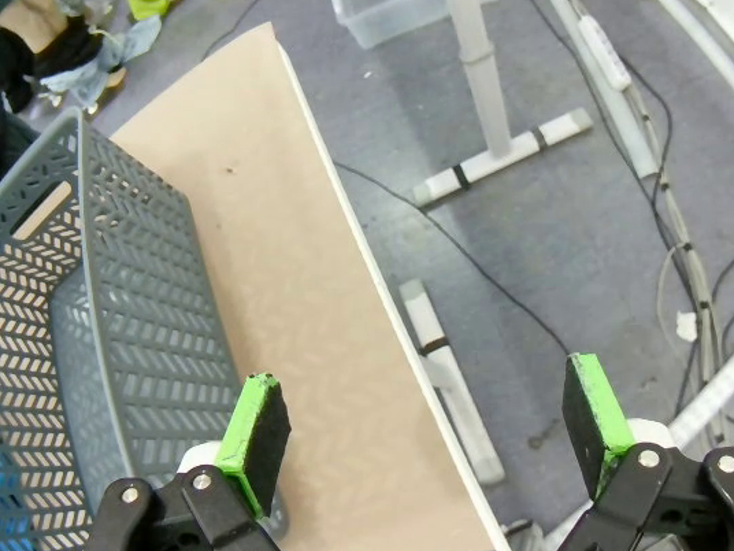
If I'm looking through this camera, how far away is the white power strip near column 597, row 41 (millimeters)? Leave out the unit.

1263

